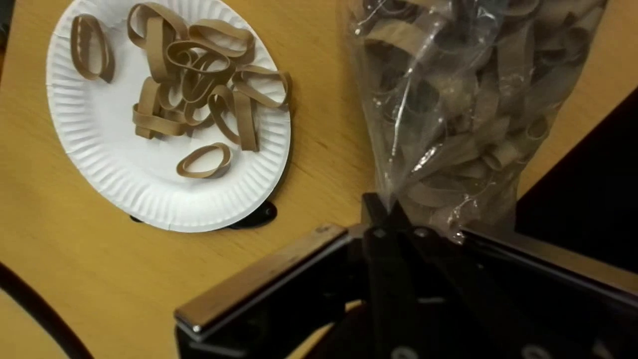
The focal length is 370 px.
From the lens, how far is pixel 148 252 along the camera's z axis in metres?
0.403

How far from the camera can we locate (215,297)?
0.093m

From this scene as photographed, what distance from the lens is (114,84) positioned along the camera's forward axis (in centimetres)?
32.5

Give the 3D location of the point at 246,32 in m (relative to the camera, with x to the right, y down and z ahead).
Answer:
(-0.053, -0.110, 0.274)

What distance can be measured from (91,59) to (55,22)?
1.72 inches

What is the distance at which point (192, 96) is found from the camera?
1.014 feet

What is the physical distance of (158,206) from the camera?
1.180 feet

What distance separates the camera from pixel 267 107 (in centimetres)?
30.3

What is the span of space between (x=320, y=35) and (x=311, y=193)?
0.136 meters

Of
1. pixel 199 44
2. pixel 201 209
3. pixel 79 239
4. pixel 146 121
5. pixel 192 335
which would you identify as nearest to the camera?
pixel 192 335

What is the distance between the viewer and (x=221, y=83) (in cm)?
29.7

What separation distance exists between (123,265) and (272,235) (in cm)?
18.8

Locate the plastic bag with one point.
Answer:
(463, 114)

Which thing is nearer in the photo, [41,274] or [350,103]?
[350,103]

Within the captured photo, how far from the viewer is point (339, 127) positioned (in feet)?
1.012

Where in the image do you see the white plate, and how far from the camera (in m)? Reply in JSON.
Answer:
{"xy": [120, 169], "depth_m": 0.355}

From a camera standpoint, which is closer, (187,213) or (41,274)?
(187,213)

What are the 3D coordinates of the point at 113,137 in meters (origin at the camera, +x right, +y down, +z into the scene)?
(-0.193, -0.040, 0.346)

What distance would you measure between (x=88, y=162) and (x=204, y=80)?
151 mm
